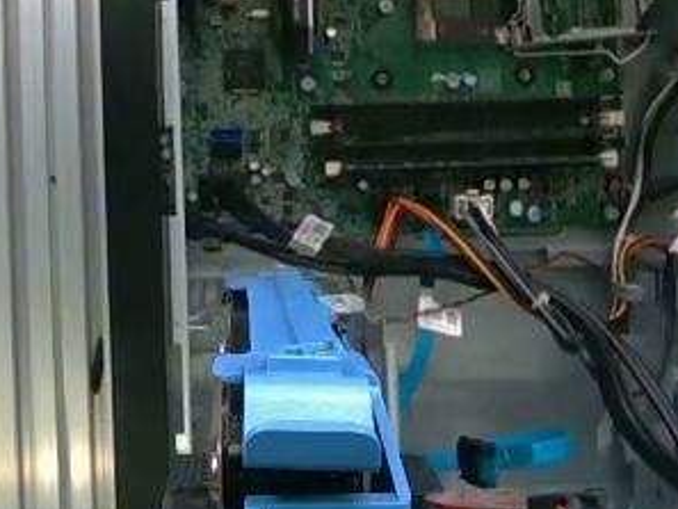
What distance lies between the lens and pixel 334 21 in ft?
1.517

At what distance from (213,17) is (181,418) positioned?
0.721ft

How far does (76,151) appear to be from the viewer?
47.2 cm

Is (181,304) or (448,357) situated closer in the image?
(181,304)

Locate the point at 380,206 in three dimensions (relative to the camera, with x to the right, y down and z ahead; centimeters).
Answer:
(2.0, -2.5, 46.3)

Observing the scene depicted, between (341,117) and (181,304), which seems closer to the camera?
(181,304)

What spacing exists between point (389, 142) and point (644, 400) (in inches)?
6.54

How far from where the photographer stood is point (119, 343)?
30.9cm

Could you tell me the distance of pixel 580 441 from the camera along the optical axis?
0.495 metres

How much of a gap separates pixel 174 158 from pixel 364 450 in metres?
0.208

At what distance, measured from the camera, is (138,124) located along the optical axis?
0.304 metres

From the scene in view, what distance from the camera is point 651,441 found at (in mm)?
392

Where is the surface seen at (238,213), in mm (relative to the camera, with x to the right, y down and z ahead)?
(-46, -19, 414)

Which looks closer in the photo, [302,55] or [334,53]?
[302,55]

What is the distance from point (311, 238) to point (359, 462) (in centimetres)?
28.0

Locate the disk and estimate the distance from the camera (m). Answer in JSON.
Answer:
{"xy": [309, 507], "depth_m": 0.121}

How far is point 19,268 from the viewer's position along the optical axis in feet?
1.556

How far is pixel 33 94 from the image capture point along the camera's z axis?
0.467m
